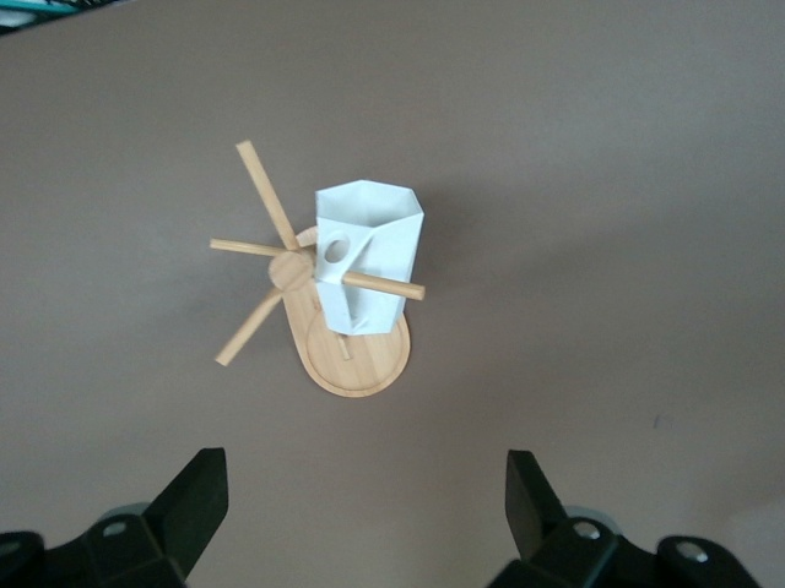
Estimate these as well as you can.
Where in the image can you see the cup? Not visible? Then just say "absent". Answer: (374, 232)
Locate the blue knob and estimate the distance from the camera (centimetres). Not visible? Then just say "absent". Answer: absent
